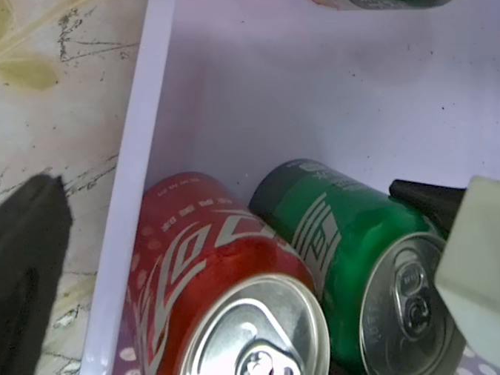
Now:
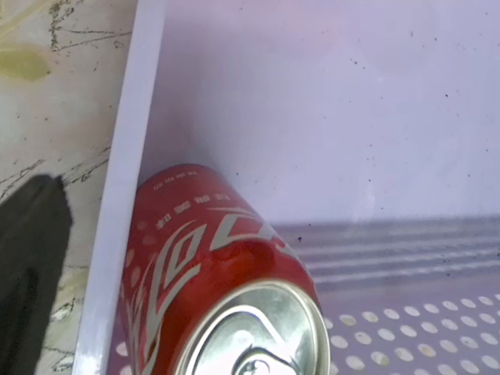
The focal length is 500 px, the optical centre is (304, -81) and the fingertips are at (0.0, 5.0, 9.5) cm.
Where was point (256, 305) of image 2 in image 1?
[259, 298]
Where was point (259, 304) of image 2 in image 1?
[262, 298]
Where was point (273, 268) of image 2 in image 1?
[275, 264]
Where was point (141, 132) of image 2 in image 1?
[147, 141]
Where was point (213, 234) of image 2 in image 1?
[217, 233]
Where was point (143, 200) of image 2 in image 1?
[148, 207]
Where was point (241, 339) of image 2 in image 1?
[245, 331]
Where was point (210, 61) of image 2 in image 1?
[214, 73]
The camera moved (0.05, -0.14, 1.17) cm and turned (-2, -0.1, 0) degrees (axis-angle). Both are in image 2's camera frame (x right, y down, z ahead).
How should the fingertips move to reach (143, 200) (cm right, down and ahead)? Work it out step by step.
Same point in image 1: (148, 207)
Lens distortion: small
Corrected for the turn = (148, 207) rotated by (2, 0.1, 0) degrees = (152, 184)
Shift in y = 184 − 200 = -16 px
Pixels from centre = 184 − (-81) = 265 px
Depth = (focal length × move down − pixels from centre × move ahead) ÷ shift = (500 × (-0.14) − 265 × 1.17) ÷ (-16) = (-70 − 310.05) ÷ (-16) = -380.05 ÷ (-16) = 23.8 cm
Right of the camera ≈ -7.7 cm
Down from the camera ≈ 12.6 cm
Offset = (right, down, depth) − fingertips = (-7.7, 12.6, 23.8) − (0.0, 5.0, 9.5) = (-7.7, 7.6, 14.3) cm
Between the fingers? no
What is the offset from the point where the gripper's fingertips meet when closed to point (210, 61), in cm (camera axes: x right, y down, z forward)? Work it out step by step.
Same point in image 1: (214, 73)
Lens distortion: small
Corrected for the turn = (214, 73) rotated by (2, 0.1, 0) degrees = (216, 54)
Shift in y = 54 − 61 = -7 px, too small to triangulate
Depth ≈ 27.8 cm
Right of the camera ≈ -5.2 cm
Down from the camera ≈ 7.4 cm
Offset = (right, down, depth) − fingertips = (-5.2, 7.4, 27.8) − (0.0, 5.0, 9.5) = (-5.2, 2.4, 18.3) cm
Between the fingers? no
